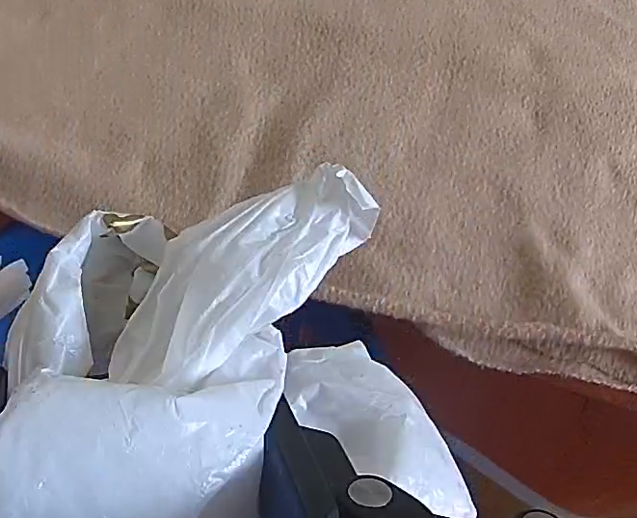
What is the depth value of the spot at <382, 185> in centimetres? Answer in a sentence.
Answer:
The estimated depth of the spot at <382, 185> from the camera is 20.6 centimeters.
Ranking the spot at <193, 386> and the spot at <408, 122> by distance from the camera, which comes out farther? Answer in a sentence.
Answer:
Between the spot at <193, 386> and the spot at <408, 122>, the more distant from the lens is the spot at <408, 122>.
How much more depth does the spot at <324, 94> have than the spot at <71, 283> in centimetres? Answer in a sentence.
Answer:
The camera's distance to the spot at <324, 94> is greater than its distance to the spot at <71, 283> by 11.8 centimeters.
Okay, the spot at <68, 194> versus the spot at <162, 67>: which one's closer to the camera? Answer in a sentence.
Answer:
In this photo, of the spot at <68, 194> and the spot at <162, 67>, the one closer to the camera is the spot at <68, 194>.
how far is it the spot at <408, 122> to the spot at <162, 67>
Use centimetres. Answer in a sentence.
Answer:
The segment joining the spot at <408, 122> and the spot at <162, 67> has a length of 10.4 centimeters.
